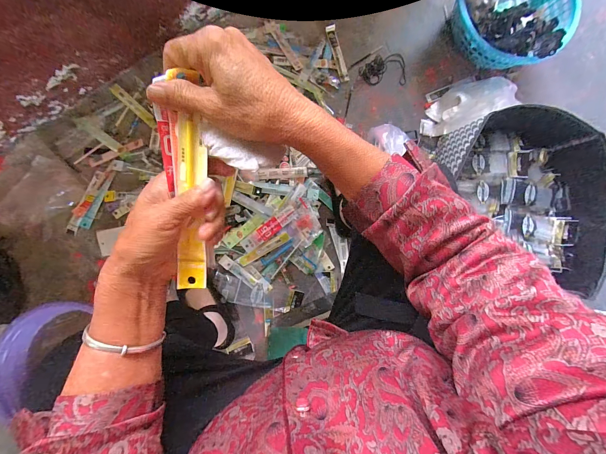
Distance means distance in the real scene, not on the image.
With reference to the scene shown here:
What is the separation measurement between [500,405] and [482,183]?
66.4 centimetres

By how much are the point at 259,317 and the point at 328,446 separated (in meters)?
0.56

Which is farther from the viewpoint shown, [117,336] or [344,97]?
[344,97]

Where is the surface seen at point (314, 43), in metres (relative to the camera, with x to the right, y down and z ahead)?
(0.033, -0.522, 0.753)

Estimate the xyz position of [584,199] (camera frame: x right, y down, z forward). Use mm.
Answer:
(681, -67, 643)

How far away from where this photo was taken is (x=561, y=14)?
721mm

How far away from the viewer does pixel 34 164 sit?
71.1cm

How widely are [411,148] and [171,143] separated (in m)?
0.20

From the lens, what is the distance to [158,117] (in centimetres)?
21.5

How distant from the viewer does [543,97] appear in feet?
2.53

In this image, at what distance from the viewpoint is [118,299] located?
0.22 meters

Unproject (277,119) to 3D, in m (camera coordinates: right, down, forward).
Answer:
(-0.018, -0.078, 0.193)

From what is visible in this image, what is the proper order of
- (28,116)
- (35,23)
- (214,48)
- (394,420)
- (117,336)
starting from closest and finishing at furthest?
(394,420), (214,48), (117,336), (35,23), (28,116)

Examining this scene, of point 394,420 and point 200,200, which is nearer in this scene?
point 394,420

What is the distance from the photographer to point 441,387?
0.631ft

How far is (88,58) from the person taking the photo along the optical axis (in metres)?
0.64

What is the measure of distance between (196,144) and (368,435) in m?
0.25

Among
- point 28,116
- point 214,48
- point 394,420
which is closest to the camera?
point 394,420

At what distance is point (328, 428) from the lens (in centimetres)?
18.2

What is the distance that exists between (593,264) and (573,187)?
192mm

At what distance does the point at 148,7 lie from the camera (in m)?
0.64

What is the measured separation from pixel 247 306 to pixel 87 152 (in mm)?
602

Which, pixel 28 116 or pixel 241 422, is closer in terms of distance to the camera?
pixel 241 422
